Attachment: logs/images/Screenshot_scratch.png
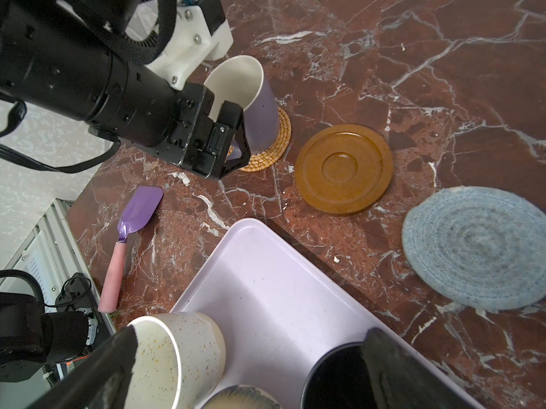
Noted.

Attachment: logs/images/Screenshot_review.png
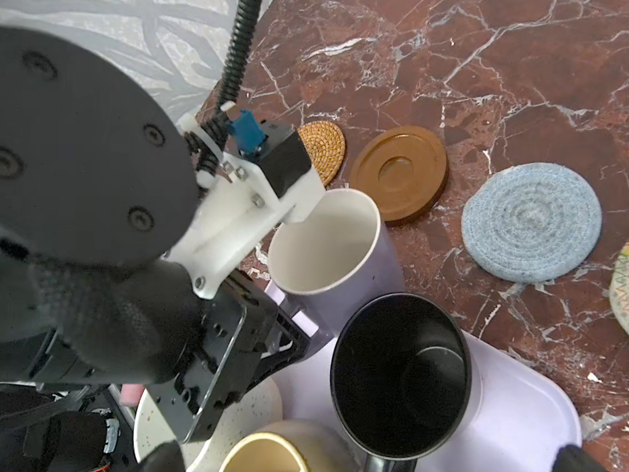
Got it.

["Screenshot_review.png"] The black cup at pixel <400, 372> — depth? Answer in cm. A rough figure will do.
30 cm

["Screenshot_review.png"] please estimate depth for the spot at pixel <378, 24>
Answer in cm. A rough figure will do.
52 cm

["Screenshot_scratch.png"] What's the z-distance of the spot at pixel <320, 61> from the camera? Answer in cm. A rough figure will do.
36 cm

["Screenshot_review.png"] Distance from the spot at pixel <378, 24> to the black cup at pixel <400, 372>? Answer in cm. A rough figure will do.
44 cm

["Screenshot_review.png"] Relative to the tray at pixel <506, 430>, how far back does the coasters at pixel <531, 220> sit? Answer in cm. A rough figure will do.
4 cm

